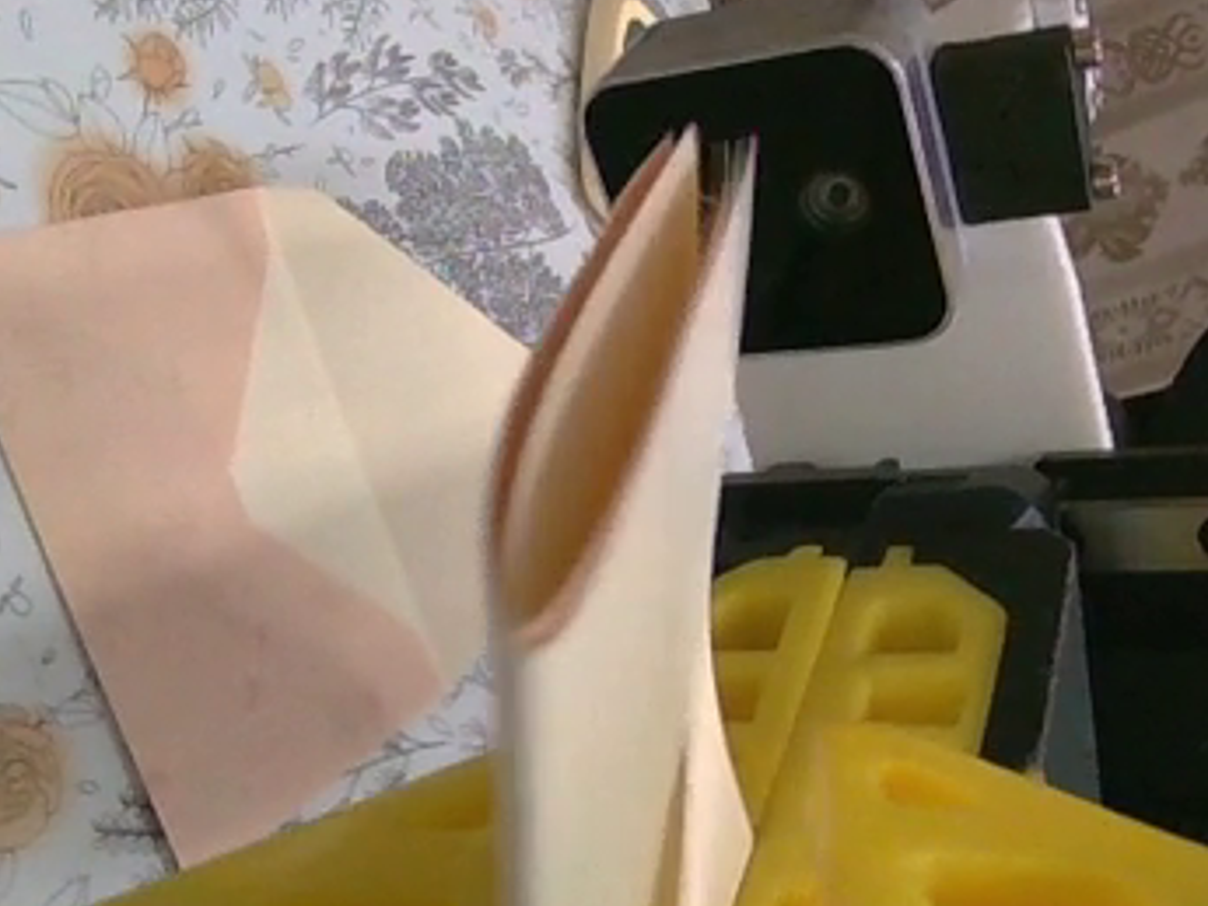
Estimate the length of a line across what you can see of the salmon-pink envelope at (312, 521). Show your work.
True size ≈ 16.0 cm
Edges: (180, 203), (397, 727)
Size in pixels = √((397 - 180)² + (727 - 203)²) = 567 px
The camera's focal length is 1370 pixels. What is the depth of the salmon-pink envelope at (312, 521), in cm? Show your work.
Distance from the camera = focal length · true size / size in pixels = 1370 · 16.0 / 567 = 38.7 cm
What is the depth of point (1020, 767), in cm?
12.5
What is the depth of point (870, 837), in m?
0.076
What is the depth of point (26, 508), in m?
0.309
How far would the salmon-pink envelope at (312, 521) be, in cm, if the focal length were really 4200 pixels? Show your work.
Distance from the camera = focal length · true size / size in pixels = 4200 · 16.0 / 567 = 118.5 cm
